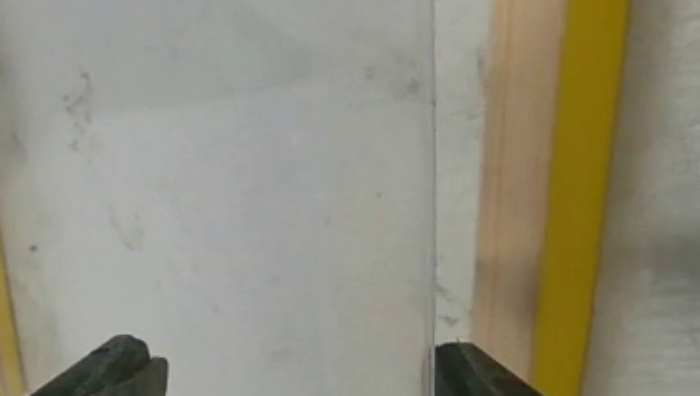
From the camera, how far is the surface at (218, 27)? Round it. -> 24 cm
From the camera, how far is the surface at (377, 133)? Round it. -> 20 cm
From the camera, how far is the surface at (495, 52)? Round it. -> 16 cm
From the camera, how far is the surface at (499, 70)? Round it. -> 16 cm
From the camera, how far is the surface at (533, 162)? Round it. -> 16 cm
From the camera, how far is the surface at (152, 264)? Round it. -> 30 cm
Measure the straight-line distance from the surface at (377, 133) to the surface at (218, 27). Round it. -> 7 cm
